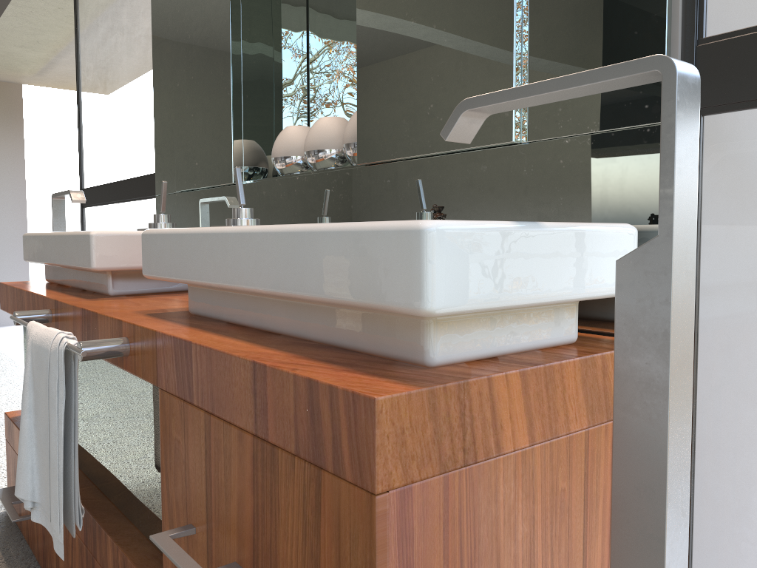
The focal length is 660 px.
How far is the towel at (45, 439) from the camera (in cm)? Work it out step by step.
Opposite edges: (48, 326), (56, 554)
Real size ~ 40.6 cm
Size in the image = sqrt((56 - 48)**2 + (554 - 326)**2) = 228 px
Distance = focal length * real size / size in the image = 660 * 40.6 / 228 = 117.5 cm
